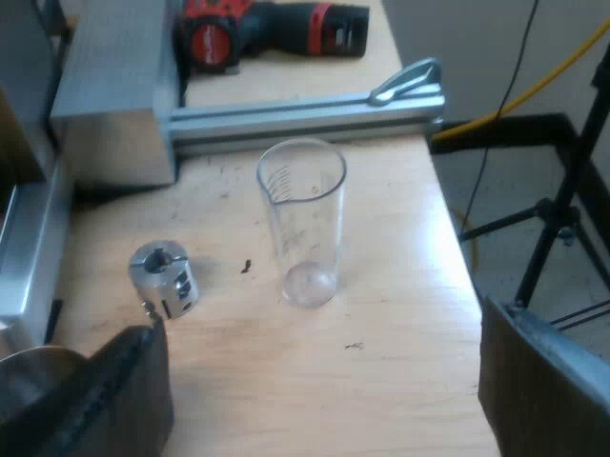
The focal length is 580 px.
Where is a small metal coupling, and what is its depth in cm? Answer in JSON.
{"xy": [164, 278], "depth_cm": 39.4}
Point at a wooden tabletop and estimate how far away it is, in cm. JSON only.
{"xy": [381, 381], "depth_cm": 38.2}
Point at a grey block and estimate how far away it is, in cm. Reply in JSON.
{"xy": [114, 90], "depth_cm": 46.1}
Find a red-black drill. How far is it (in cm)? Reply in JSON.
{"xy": [272, 27], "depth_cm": 61.9}
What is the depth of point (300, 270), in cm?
38.9
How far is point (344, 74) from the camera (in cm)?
61.2
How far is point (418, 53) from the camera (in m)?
1.378
